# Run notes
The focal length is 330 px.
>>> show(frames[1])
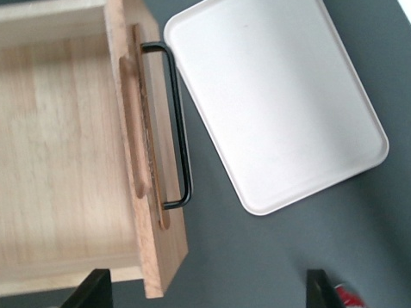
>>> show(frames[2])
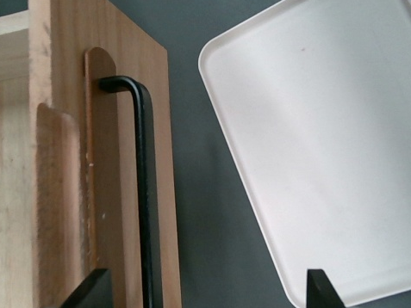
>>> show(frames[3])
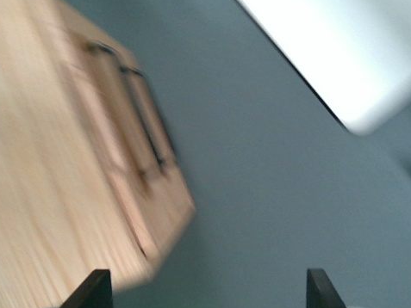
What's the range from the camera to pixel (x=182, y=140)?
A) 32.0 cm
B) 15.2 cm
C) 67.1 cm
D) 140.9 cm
C)
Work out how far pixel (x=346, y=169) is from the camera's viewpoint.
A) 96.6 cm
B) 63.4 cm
B)
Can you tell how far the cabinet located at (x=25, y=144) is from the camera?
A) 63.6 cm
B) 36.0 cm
B)
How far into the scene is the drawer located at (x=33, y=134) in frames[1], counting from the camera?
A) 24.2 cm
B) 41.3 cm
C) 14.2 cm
B)
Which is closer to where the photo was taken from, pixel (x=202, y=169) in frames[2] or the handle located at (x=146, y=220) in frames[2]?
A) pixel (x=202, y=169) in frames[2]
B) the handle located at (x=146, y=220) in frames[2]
B)
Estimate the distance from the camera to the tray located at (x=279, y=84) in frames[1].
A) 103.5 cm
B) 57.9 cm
B)
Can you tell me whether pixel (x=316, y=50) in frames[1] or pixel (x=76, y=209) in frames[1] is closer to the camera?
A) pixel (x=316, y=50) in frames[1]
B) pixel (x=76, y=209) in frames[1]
B)
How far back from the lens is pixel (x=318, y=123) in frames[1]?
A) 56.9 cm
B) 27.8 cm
A)
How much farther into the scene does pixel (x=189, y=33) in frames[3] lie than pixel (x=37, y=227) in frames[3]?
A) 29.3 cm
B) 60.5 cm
A)
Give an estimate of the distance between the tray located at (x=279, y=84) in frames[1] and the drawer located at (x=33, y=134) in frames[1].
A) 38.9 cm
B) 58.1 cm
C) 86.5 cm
A)
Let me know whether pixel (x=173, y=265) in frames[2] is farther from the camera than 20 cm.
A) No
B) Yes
B)
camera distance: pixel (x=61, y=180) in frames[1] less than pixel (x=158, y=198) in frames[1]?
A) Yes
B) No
B)
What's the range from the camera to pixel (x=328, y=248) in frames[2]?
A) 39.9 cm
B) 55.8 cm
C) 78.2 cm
A)
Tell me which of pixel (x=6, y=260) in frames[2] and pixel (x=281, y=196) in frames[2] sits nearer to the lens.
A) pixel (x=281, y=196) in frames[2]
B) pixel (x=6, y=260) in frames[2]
B)
